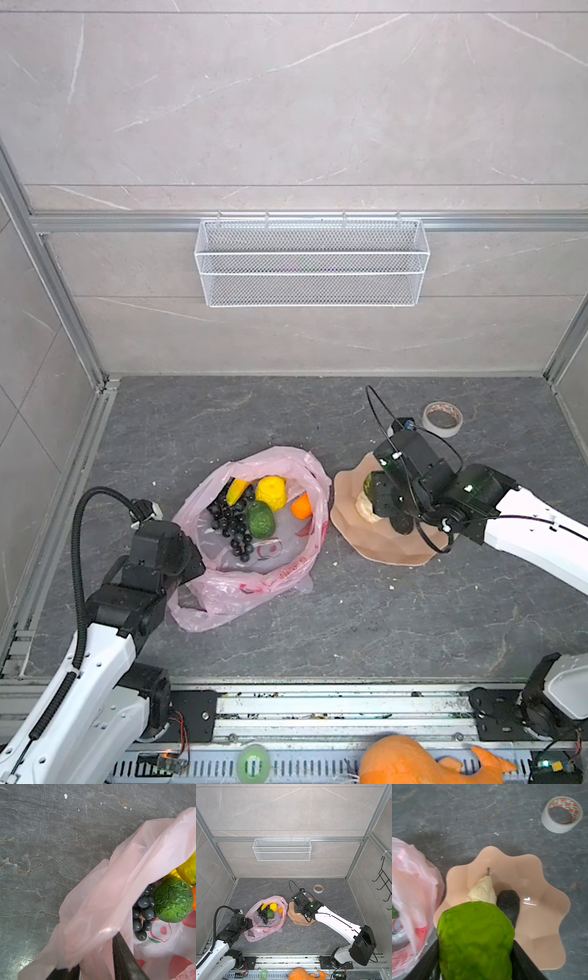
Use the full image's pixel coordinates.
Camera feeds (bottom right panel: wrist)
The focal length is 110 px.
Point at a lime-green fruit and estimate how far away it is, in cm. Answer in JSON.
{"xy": [476, 936], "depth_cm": 7.7}
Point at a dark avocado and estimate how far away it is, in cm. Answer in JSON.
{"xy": [508, 902], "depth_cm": 22.2}
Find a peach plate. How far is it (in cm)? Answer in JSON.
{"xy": [539, 919], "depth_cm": 23.7}
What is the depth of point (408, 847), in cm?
18.4
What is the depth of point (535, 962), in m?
0.196
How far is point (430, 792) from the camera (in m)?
0.376
